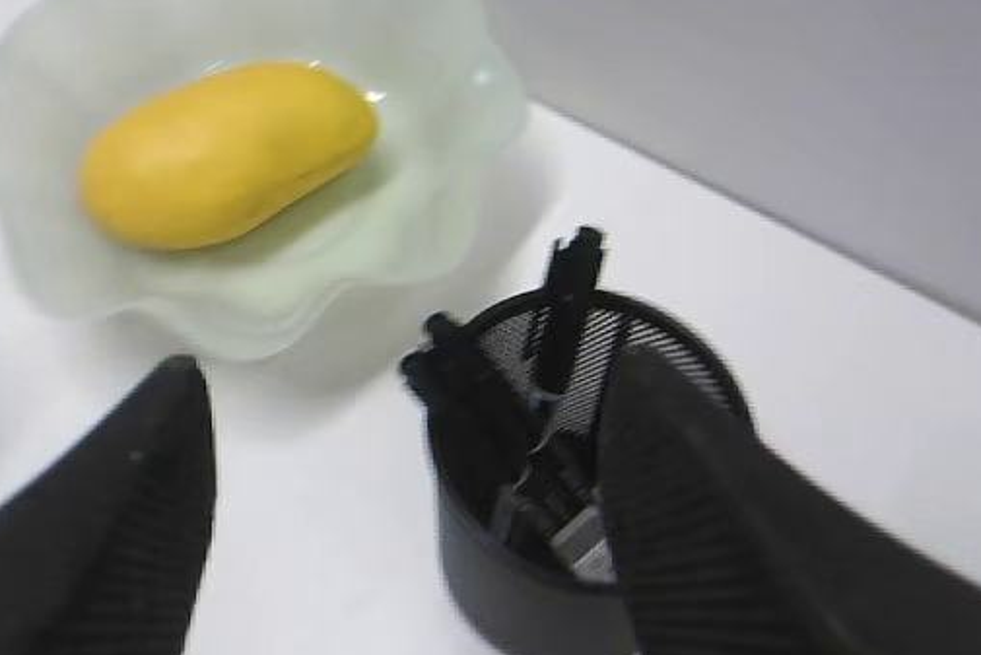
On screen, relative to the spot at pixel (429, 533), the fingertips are higher.
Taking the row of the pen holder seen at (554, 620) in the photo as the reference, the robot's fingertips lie above it.
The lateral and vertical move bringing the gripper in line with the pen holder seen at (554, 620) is 3.7 cm to the right and 11.7 cm down.
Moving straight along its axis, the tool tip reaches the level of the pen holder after 7.8 cm.
